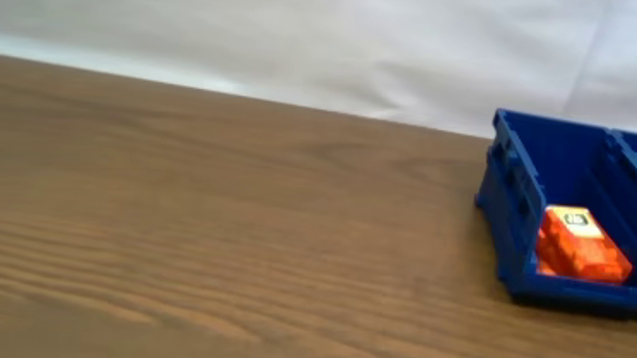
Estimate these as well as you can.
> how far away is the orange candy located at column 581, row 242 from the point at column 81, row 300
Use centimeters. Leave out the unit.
32.5
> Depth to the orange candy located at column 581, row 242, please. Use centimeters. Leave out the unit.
37.5
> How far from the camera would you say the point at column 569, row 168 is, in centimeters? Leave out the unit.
48.3
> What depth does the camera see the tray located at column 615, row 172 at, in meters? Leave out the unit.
0.435
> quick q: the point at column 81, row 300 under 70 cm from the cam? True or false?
true
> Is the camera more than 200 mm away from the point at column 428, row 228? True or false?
true
